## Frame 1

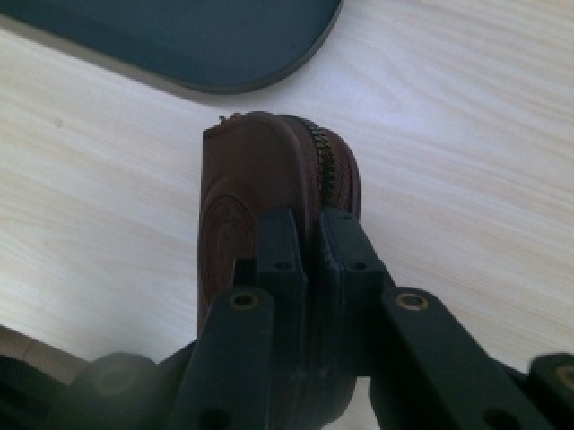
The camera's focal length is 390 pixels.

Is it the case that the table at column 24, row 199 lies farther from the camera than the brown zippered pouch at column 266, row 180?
yep

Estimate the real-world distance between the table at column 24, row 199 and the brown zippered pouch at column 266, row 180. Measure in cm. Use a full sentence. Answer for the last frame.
The segment joining the table at column 24, row 199 and the brown zippered pouch at column 266, row 180 has a length of 22.7 cm.

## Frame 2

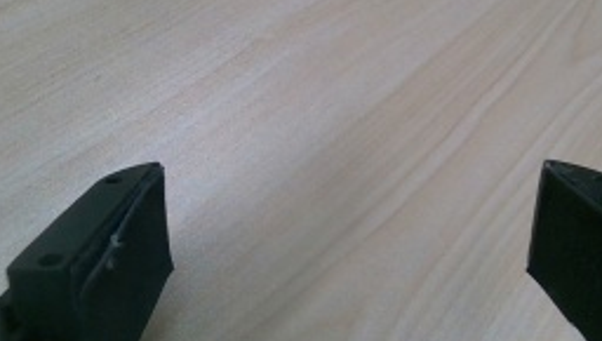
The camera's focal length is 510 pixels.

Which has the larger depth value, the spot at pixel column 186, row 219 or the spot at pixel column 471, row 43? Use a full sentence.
Of the spot at pixel column 186, row 219 and the spot at pixel column 471, row 43, the one sitting further away is the spot at pixel column 471, row 43.

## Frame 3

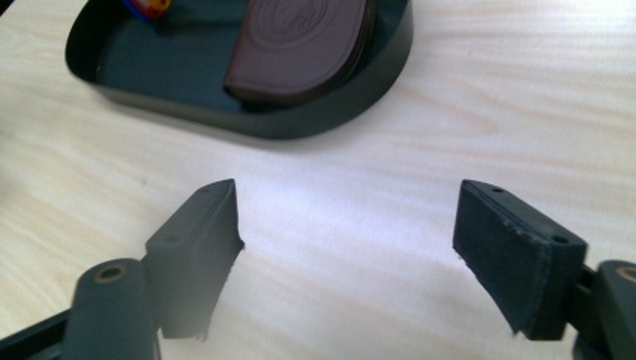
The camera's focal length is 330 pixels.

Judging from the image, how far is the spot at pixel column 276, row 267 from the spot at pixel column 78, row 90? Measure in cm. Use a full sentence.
Taking depth into account, the spot at pixel column 276, row 267 and the spot at pixel column 78, row 90 are 26.9 cm apart.

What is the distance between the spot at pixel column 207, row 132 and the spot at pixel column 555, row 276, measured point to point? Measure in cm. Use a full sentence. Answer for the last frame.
The Euclidean distance from the spot at pixel column 207, row 132 to the spot at pixel column 555, row 276 measures 20.9 cm.

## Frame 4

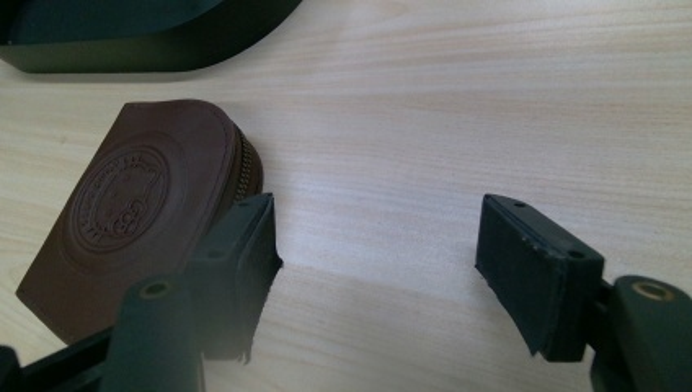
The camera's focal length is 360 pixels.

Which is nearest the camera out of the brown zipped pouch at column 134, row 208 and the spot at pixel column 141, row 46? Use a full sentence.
Weighing the brown zipped pouch at column 134, row 208 against the spot at pixel column 141, row 46 for camera distance, the nearer is the brown zipped pouch at column 134, row 208.

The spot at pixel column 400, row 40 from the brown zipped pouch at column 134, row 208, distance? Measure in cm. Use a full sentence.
The estimated distance from the brown zipped pouch at column 134, row 208 to the spot at pixel column 400, row 40 is 13.9 cm.

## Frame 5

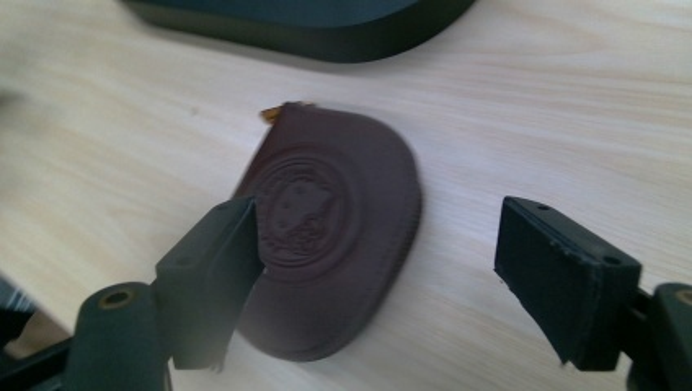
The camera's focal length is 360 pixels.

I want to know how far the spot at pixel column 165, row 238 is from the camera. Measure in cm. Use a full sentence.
Seen from the camera, the spot at pixel column 165, row 238 lies at a depth of 20.5 cm.

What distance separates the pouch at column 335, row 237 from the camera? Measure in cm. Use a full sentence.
In this image, the depth of the pouch at column 335, row 237 is roughly 14.4 cm.

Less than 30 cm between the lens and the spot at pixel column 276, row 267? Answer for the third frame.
yep

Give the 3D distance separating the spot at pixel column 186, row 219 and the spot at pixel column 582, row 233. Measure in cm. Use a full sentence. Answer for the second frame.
The direct distance between the spot at pixel column 186, row 219 and the spot at pixel column 582, row 233 works out to 8.8 cm.

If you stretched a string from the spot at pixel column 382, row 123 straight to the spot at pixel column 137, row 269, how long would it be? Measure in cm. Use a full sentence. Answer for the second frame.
The actual distance between the spot at pixel column 382, row 123 and the spot at pixel column 137, row 269 is close to 9.7 cm.

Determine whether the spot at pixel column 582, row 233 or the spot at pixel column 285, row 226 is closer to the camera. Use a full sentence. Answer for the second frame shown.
Comparing the spot at pixel column 582, row 233 and the spot at pixel column 285, row 226, the smaller distance from the camera belongs to the spot at pixel column 582, row 233.

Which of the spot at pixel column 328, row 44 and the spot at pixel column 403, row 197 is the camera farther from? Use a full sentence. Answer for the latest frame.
Of the spot at pixel column 328, row 44 and the spot at pixel column 403, row 197, the camera is farther from the spot at pixel column 328, row 44.

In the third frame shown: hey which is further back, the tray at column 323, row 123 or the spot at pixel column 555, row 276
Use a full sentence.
Looking at the tray at column 323, row 123 and the spot at pixel column 555, row 276, the one further back is the tray at column 323, row 123.

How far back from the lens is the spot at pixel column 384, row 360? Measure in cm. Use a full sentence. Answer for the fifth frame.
The estimated depth of the spot at pixel column 384, row 360 from the camera is 15.2 cm.

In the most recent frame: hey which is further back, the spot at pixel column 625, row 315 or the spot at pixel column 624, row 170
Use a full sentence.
Looking at the spot at pixel column 625, row 315 and the spot at pixel column 624, row 170, the one further back is the spot at pixel column 624, row 170.

